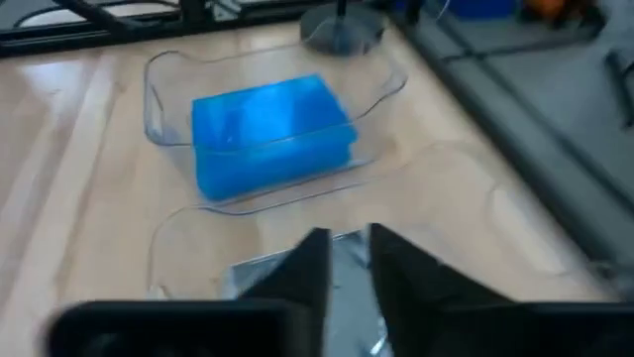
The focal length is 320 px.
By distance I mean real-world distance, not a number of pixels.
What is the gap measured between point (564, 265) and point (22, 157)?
0.637 metres

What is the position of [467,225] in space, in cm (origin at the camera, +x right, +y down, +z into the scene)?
(15.5, 4.8, 33.9)

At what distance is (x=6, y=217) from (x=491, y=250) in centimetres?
51.9

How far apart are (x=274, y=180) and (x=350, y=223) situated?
0.314 feet

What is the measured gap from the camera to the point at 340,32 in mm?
555

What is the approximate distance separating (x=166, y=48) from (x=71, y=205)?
0.347m

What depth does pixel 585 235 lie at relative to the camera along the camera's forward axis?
31.2 cm

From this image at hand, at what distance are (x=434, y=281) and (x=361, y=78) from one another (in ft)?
1.585

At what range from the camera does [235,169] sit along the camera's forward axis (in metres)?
0.343

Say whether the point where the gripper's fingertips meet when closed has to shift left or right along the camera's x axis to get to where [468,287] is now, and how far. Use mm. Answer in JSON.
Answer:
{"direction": "right", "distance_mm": 18}

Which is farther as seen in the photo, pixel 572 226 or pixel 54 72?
pixel 54 72

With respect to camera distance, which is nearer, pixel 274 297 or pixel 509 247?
pixel 274 297

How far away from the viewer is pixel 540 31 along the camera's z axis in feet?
7.751

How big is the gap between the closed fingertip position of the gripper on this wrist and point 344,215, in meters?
0.242

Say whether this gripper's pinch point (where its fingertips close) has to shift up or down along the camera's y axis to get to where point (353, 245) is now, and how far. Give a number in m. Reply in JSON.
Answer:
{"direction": "down", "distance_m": 0.047}

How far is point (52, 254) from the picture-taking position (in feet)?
1.061

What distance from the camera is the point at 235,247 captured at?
327mm

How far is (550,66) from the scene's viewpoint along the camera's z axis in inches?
81.42

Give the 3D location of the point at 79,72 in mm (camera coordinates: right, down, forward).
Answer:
(-403, -180, 535)

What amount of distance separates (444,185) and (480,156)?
0.074 m

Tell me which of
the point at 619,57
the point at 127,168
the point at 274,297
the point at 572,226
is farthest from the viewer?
the point at 619,57

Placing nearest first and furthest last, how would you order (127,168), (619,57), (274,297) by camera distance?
(274,297) < (127,168) < (619,57)

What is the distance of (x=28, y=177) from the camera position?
38.9 cm

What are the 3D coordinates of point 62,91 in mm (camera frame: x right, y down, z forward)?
(-403, -139, 500)

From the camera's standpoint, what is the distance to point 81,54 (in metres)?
0.572

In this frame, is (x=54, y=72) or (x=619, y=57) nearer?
(x=54, y=72)

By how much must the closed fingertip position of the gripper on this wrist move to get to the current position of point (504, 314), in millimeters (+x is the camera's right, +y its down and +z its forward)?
(11, -2, -71)
